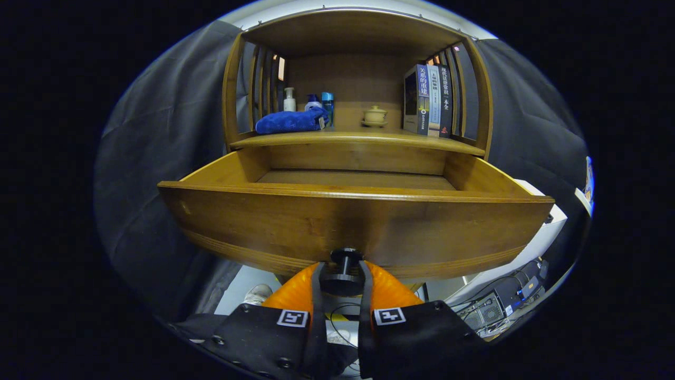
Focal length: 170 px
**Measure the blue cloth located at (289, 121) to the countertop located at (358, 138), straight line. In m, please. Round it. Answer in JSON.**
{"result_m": 0.20}

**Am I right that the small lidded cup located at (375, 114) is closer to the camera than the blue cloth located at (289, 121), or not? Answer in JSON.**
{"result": false}

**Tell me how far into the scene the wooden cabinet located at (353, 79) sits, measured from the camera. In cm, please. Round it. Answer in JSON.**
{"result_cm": 50}

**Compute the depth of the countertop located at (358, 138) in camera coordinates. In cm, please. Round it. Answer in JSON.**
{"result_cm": 30}

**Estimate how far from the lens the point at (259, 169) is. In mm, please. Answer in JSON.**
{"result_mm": 414}

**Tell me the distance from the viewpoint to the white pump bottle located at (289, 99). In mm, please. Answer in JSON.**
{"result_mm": 503}

